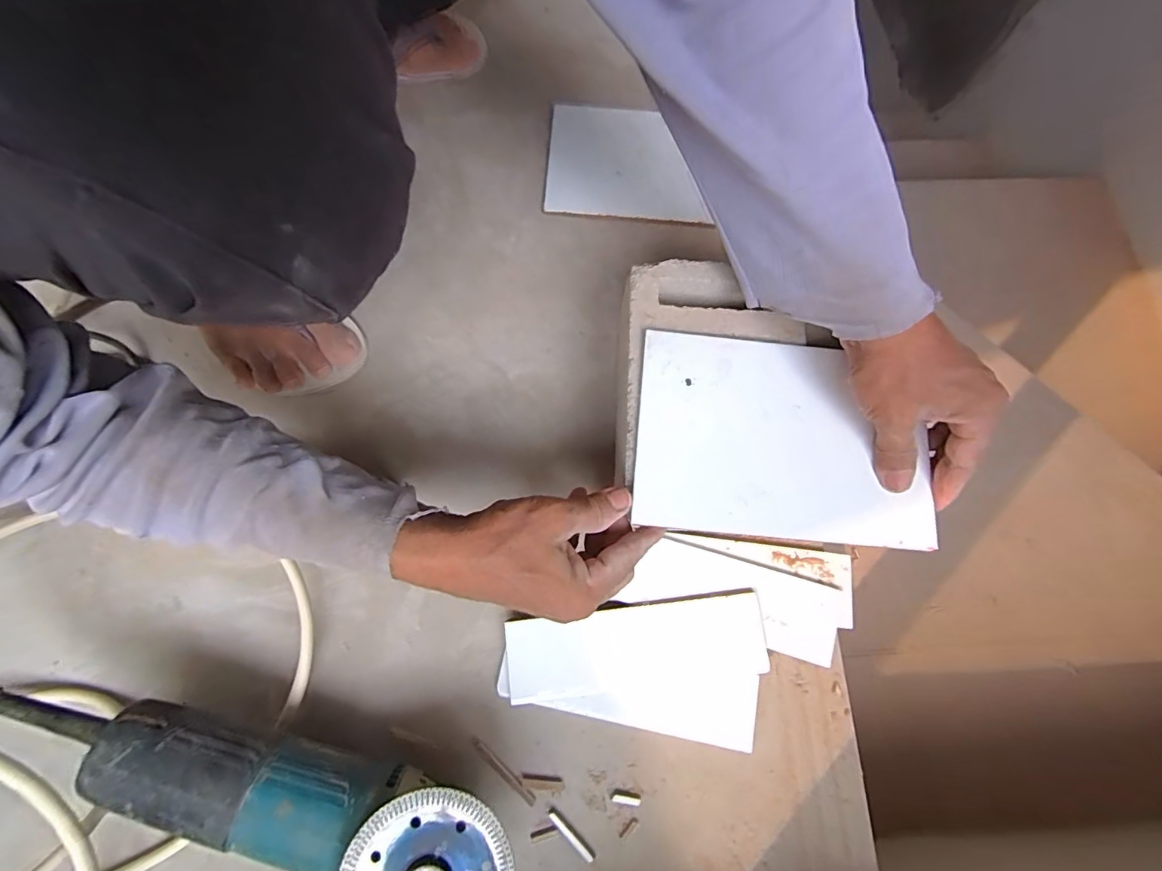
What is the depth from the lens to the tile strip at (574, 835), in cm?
36.1
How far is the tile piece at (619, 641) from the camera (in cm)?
39.5
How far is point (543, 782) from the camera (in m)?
0.369
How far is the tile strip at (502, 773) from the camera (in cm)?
37.2
